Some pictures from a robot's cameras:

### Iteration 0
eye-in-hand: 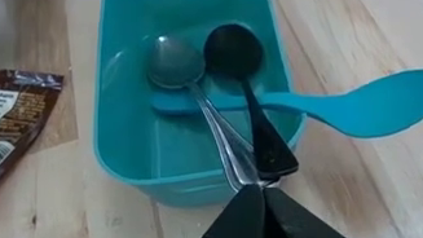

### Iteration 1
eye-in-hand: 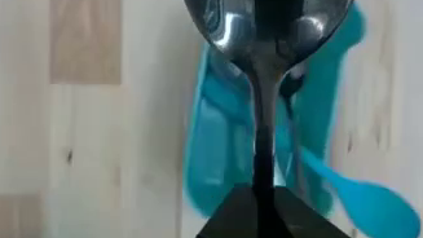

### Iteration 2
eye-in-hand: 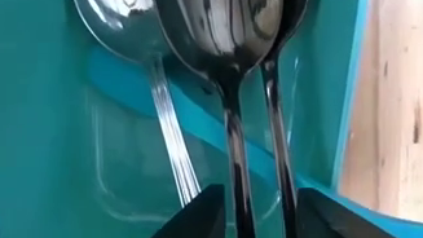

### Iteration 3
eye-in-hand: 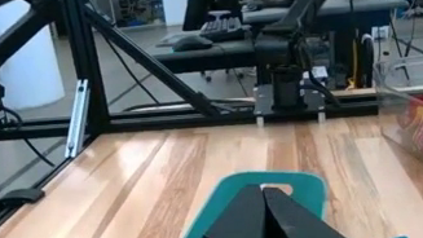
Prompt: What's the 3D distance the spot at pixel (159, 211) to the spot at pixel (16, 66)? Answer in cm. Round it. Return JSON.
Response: {"result_cm": 352}

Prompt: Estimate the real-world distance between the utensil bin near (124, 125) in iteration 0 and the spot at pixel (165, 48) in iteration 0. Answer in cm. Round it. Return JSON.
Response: {"result_cm": 7}

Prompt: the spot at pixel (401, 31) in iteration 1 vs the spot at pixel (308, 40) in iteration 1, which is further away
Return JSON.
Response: {"result": "spot at pixel (401, 31) in iteration 1"}

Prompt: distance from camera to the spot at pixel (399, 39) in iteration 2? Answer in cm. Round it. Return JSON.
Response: {"result_cm": 16}

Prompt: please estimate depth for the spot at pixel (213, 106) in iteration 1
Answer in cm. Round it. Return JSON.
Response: {"result_cm": 31}

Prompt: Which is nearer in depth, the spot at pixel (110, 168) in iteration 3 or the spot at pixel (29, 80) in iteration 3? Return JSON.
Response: {"result": "spot at pixel (110, 168) in iteration 3"}

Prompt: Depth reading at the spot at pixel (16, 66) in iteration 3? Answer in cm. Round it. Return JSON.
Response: {"result_cm": 360}

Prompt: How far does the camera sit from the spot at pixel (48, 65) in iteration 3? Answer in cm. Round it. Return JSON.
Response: {"result_cm": 373}

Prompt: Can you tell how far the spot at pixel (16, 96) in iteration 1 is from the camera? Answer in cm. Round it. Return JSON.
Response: {"result_cm": 28}

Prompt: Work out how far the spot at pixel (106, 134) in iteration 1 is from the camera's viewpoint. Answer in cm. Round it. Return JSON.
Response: {"result_cm": 29}

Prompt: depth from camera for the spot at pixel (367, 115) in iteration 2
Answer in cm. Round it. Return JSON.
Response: {"result_cm": 17}

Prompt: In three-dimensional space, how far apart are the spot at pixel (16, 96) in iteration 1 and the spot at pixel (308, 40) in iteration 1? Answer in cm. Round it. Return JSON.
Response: {"result_cm": 23}

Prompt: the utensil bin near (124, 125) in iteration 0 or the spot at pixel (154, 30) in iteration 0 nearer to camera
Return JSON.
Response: {"result": "utensil bin near (124, 125) in iteration 0"}

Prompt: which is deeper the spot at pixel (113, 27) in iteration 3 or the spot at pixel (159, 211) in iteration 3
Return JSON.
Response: {"result": "spot at pixel (113, 27) in iteration 3"}

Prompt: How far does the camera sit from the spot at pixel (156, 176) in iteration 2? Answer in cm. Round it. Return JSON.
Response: {"result_cm": 18}

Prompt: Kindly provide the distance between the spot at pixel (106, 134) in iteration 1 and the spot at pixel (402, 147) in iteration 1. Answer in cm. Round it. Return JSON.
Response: {"result_cm": 24}

